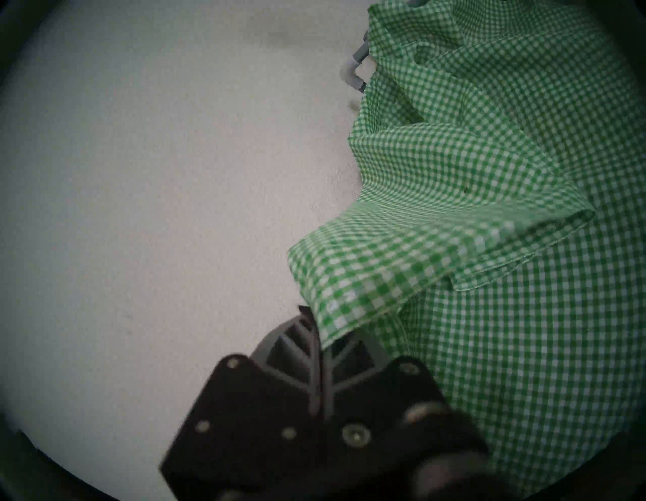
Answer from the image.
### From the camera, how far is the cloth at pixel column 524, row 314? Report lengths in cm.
about 12.3 cm

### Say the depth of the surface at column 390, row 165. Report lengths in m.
about 0.213 m

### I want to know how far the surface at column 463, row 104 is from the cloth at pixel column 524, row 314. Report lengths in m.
about 0.157 m

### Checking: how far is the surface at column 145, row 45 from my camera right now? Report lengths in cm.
about 19.6 cm

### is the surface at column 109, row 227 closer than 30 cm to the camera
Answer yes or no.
yes

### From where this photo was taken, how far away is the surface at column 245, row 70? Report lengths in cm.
about 25.5 cm

